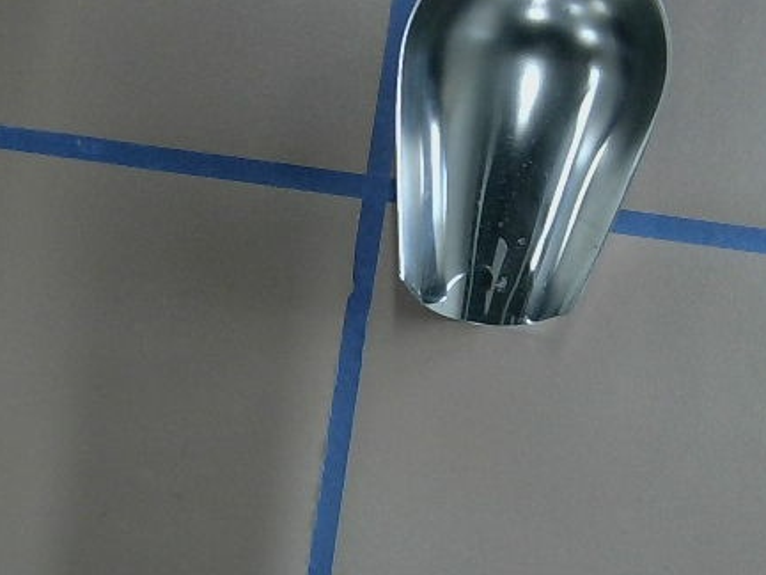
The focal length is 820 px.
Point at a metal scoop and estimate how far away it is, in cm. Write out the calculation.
Position in the image: (531, 133)
Opposite edges: (396, 96), (660, 96)
Size in the image = 660 - 396 = 264 px
Physical size ~ 9.8 cm
Depth = focal length * physical size / size in the image = 820 * 9.8 / 264 = 30.4 cm
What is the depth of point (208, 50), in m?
0.35
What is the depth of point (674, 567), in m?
0.34
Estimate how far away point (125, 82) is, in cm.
34.8
